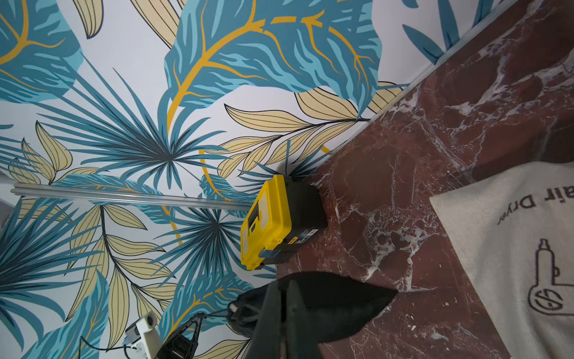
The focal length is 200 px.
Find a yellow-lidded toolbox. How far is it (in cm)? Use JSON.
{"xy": [285, 218], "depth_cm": 53.1}
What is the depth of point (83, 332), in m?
0.631
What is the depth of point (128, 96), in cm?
43.4
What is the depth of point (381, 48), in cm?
36.9
